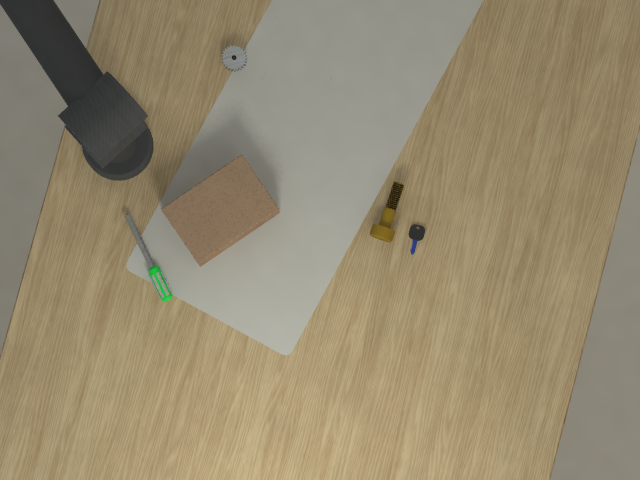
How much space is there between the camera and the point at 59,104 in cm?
363.5

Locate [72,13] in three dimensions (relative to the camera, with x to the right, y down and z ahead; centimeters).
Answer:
(-40.9, -37.5, 364.8)

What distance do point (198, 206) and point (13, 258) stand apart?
0.908 m

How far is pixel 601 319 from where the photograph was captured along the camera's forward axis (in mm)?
3605

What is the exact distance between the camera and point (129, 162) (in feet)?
9.184

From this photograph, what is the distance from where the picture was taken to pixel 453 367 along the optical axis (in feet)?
9.225

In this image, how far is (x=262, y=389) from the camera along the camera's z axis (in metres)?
2.808

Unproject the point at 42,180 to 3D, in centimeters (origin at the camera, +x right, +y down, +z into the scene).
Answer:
(-45.6, -9.8, 362.3)

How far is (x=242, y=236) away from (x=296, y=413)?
23.5 cm

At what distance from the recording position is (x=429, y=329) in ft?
9.239

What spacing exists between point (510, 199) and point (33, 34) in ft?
2.287

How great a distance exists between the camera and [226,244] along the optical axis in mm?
2772

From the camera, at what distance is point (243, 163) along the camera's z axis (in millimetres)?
2781

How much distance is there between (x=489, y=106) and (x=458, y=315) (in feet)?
0.895
